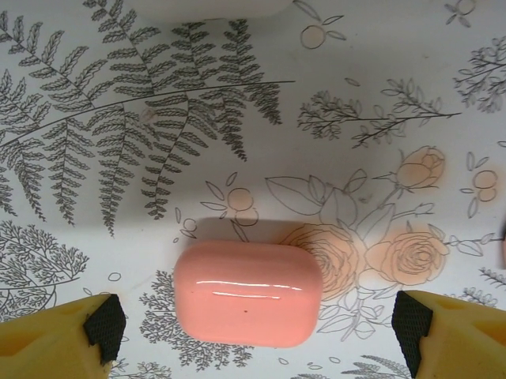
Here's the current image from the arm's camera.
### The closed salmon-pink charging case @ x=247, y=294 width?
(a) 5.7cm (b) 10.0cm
a

